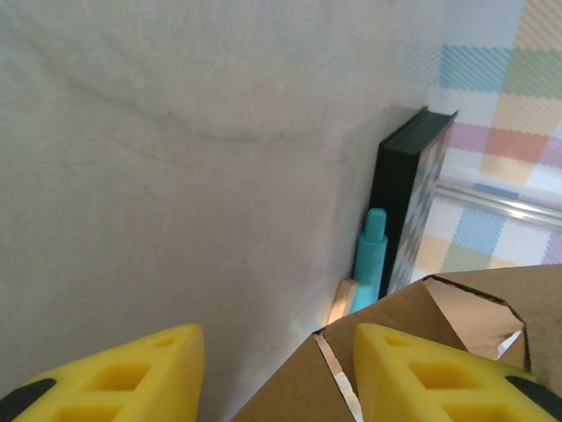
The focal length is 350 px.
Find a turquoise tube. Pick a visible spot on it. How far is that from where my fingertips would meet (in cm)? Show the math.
Where the fingertips would meet: at (278, 342), depth ≈ 9.3 cm
Turquoise tube: at (371, 242), depth ≈ 39.1 cm
Forward = object depth - fingertip depth = 39.1 - 9.3 = 29.8 cm
Right of the fingertips ≈ 10.8 cm
Down from the fingertips ≈ -0.1 cm
Distance = √(forward² + right² + down²) = √(29.8² + 10.8² + (-0.1)²) = 31.7 cm
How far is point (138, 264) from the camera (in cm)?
14.4
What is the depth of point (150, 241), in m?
0.145
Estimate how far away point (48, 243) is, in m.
0.110
